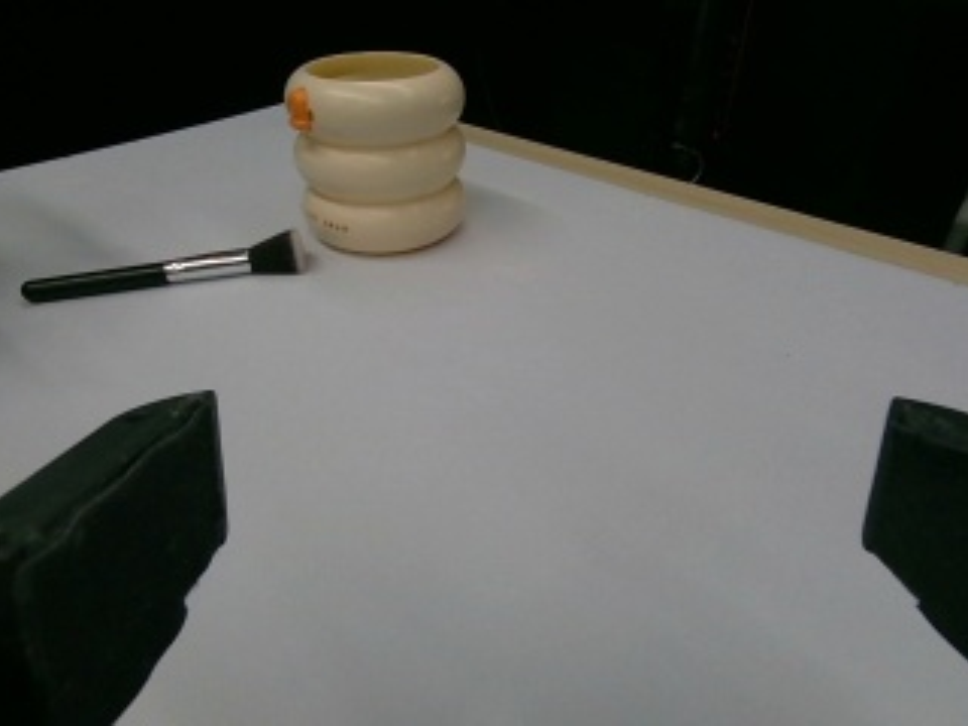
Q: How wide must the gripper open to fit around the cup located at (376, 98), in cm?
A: I'd say 9.8 centimetres.
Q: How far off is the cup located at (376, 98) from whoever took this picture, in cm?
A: Depth: 34.6 centimetres.
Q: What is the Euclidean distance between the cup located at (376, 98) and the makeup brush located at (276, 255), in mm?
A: About 104 millimetres apart.
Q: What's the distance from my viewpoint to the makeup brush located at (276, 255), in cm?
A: Around 37.7 centimetres.
